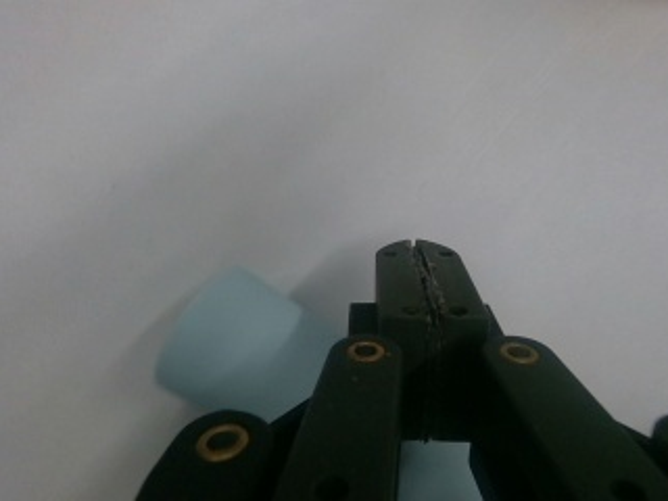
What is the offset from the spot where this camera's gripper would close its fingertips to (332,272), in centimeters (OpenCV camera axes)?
(-2.0, -0.2, 1.1)

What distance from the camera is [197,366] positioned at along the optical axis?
0.382ft

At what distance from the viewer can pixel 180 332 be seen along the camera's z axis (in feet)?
0.39

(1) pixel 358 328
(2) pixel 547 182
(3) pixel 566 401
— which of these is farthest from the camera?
(2) pixel 547 182

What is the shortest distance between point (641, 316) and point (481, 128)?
70 mm

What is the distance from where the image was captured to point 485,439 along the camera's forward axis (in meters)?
0.07

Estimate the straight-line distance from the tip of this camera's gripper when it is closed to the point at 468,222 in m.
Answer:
0.03

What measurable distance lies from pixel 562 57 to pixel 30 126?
6.45 inches

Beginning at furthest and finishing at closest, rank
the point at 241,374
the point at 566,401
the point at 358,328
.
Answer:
the point at 241,374 → the point at 358,328 → the point at 566,401

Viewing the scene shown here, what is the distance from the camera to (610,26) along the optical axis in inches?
5.63

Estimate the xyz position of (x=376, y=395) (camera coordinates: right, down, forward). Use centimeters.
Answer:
(0.6, 2.0, 6.2)

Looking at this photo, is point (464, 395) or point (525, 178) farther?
point (525, 178)

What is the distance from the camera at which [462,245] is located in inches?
4.89

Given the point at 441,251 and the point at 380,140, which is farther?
the point at 380,140

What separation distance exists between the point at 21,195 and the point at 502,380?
0.442 ft

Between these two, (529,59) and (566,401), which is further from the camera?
(529,59)

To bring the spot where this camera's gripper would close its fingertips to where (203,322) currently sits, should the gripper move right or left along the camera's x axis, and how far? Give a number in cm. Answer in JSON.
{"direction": "left", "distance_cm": 5.3}

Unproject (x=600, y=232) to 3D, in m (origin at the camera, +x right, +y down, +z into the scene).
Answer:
(0.077, -0.005, 0.124)

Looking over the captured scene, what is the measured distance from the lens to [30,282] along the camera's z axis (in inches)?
4.95

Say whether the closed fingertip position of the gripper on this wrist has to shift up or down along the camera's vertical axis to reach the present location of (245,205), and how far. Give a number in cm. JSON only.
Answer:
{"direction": "up", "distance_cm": 2.0}

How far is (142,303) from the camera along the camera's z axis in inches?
4.84

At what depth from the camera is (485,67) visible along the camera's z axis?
140mm

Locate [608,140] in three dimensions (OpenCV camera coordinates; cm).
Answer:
(8.4, -3.4, 13.2)

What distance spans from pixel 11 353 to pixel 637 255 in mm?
169

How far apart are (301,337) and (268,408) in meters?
0.03

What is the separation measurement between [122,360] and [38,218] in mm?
47

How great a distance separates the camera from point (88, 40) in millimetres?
147
